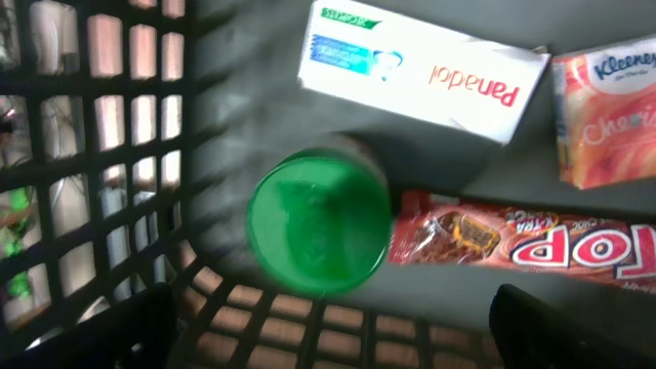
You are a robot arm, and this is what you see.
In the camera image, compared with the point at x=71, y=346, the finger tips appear higher.
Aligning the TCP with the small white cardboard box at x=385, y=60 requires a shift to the right.
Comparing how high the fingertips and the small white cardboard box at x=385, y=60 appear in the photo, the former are lower.
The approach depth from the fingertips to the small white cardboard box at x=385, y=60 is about 0.123 m.
